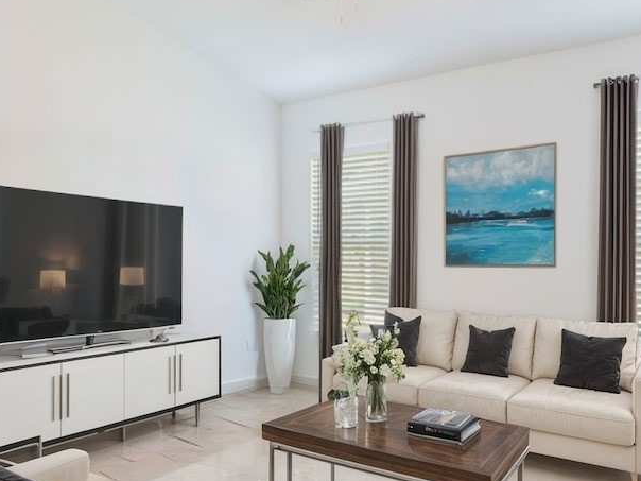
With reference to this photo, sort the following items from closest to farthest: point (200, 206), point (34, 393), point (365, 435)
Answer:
point (365, 435)
point (34, 393)
point (200, 206)

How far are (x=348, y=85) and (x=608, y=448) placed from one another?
3.95 meters

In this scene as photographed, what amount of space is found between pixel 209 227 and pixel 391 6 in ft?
8.38

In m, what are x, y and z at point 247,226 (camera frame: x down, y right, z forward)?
(-0.14, -0.78, 5.79)

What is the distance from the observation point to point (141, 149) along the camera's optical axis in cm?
463

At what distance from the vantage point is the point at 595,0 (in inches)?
153

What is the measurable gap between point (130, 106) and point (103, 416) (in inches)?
97.1

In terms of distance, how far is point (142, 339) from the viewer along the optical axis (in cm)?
455

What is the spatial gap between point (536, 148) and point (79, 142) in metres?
3.71

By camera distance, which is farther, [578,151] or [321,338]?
[321,338]

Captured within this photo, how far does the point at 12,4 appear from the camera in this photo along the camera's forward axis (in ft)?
12.1

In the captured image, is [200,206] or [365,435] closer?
[365,435]

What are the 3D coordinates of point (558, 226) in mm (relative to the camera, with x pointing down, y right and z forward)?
(-108, 1963, 4640)

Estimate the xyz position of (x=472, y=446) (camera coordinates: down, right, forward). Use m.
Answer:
(0.94, 0.69, 2.52)

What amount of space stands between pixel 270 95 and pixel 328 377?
126 inches

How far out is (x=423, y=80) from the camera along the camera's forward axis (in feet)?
17.7

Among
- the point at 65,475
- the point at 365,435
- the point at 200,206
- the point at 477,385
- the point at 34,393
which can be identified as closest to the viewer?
the point at 65,475

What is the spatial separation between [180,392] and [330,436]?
2.13 metres

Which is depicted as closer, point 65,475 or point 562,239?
point 65,475

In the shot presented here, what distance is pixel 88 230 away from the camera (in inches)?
154

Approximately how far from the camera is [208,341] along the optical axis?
4638 millimetres

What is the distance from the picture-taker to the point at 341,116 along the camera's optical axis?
590 centimetres

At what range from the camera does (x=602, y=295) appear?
4369 millimetres
